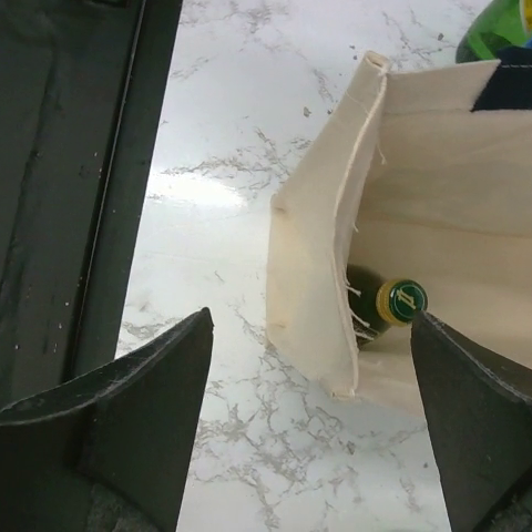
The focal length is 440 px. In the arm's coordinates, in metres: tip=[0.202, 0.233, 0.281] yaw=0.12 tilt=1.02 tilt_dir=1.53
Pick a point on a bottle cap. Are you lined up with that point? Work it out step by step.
Bottle cap: pixel (400, 296)
Going straight down, the gripper lands at: (241, 327)
Error right in the picture ≈ 0.073 m
Error up in the picture ≈ 0.017 m
Picture right, in the arm's axes = (cos(yaw), sin(yaw)) = (cos(0.12), sin(0.12)) = (0.993, 0.120)
Picture up, in the arm's axes = (-sin(yaw), cos(yaw)) = (-0.120, 0.993)
Move = error right · picture right + error up · picture up = 0.073 · (0.993, 0.120) + 0.017 · (-0.120, 0.993) = (0.070, 0.026) m
Goal = tip + move = (0.202, 0.233) + (0.070, 0.026) = (0.272, 0.259) m
Distance to move = √(0.070² + 0.026²) = 0.075 m
Lined up (within 0.02 m)? 0.075 ≥ 0.02, so no
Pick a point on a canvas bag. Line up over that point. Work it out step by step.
Canvas bag: pixel (521, 200)
Going straight down, the gripper lands at: (241, 327)
Error right in the picture ≈ 0.219 m
Error up in the picture ≈ 0.105 m
Picture right, in the arm's axes = (cos(yaw), sin(yaw)) = (cos(0.12), sin(0.12)) = (0.993, 0.120)
Picture up, in the arm's axes = (-sin(yaw), cos(yaw)) = (-0.120, 0.993)
Move = error right · picture right + error up · picture up = 0.219 · (0.993, 0.120) + 0.105 · (-0.120, 0.993) = (0.205, 0.131) m
Goal = tip + move = (0.202, 0.233) + (0.205, 0.131) = (0.407, 0.364) m
Distance to move = √(0.205² + 0.131²) = 0.243 m
Lined up before the move (within 0.02 m)? 0.243 ≥ 0.02, so no
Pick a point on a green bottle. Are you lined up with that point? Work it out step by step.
Green bottle: pixel (507, 22)
Going straight down, the gripper lands at: (241, 327)
Error right in the picture ≈ 0.235 m
Error up in the picture ≈ 0.285 m
Picture right, in the arm's axes = (cos(yaw), sin(yaw)) = (cos(0.12), sin(0.12)) = (0.993, 0.120)
Picture up, in the arm's axes = (-sin(yaw), cos(yaw)) = (-0.120, 0.993)
Move = error right · picture right + error up · picture up = 0.235 · (0.993, 0.120) + 0.285 · (-0.120, 0.993) = (0.199, 0.311) m
Goal = tip + move = (0.202, 0.233) + (0.199, 0.311) = (0.401, 0.544) m
Distance to move = √(0.199² + 0.311²) = 0.369 m
Lined up (within 0.02 m)? 0.369 ≥ 0.02, so no
